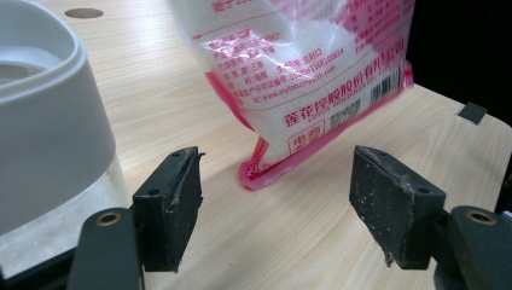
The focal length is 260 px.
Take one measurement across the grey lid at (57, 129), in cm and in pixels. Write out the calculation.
Physical span ≈ 5.8 cm
Edges: (57, 18), (57, 206)
Apparent span = 206 − 18 = 188 px
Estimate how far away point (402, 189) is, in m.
0.07
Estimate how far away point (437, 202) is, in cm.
6.8
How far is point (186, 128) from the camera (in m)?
0.21
